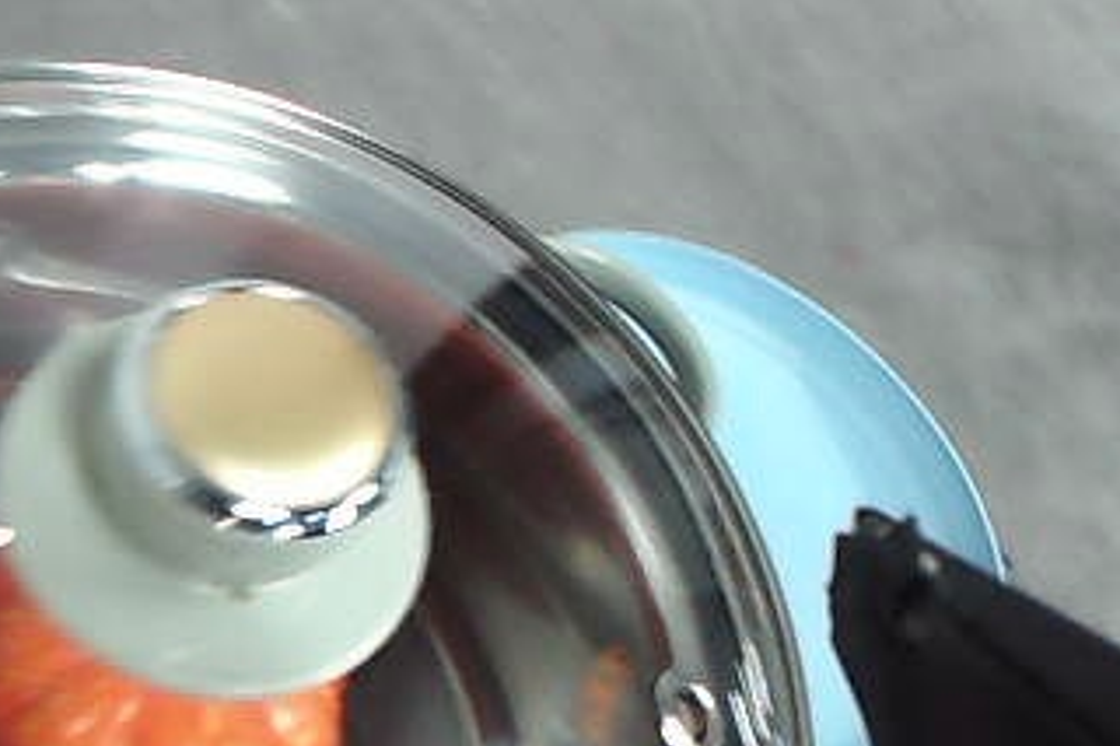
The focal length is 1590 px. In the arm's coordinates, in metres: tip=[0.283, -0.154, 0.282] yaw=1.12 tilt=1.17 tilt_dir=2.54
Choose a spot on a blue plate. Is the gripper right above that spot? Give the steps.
Blue plate: at (820, 436)
Spot straight below the gripper: below the image
Error right in the image ≈ 0.241 m
Error up in the image ≈ 0.268 m
Image right, in the arm's axes = (cos(yaw), sin(yaw)) = (cos(1.12), sin(1.12)) = (0.436, 0.900)
Image up, in the arm's axes = (-sin(yaw), cos(yaw)) = (-0.900, 0.436)
Move = error right × image right + error up × image up = 0.241 × (0.436, 0.900) + 0.268 × (-0.900, 0.436) = (-0.136, 0.334) m
New position = tip + move = (0.283, -0.154) + (-0.136, 0.334) = (0.147, 0.180) m
Distance to move = √((-0.136)² + 0.334²) = 0.361 m
Lined up (within 0.02 m)? 0.361 ≥ 0.02, so no
